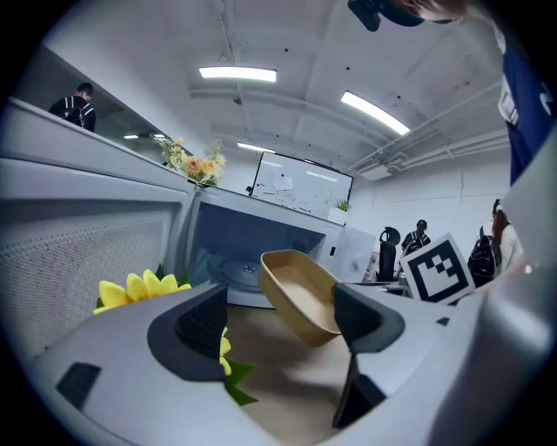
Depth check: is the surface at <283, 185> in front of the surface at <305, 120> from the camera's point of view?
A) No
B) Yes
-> B
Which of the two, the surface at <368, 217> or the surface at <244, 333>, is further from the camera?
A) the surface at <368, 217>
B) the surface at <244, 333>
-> A
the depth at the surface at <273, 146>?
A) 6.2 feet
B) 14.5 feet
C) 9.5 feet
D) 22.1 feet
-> B
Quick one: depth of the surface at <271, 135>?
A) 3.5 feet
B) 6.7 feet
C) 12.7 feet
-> C
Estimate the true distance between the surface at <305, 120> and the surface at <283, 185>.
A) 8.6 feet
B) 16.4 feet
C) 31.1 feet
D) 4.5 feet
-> A
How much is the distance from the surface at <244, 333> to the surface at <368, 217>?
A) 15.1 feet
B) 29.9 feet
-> A
